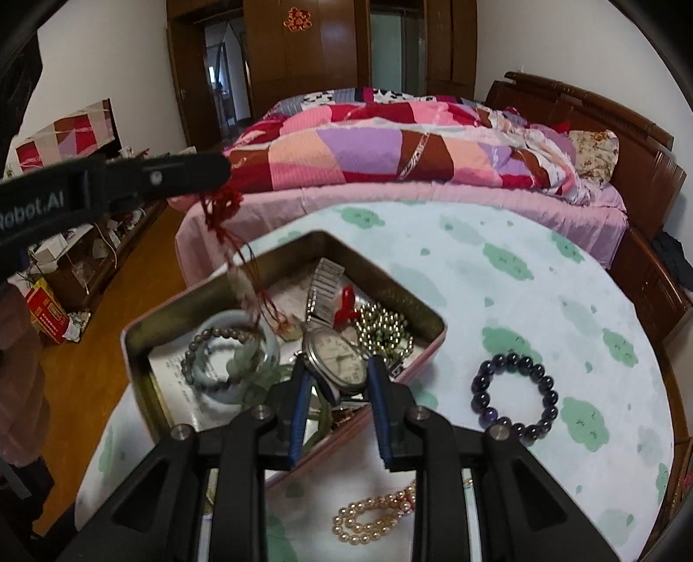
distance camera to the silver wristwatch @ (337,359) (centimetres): 11.4
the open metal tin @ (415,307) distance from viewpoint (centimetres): 19.0
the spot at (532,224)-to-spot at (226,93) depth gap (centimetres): 297.7
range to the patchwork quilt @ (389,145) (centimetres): 72.4
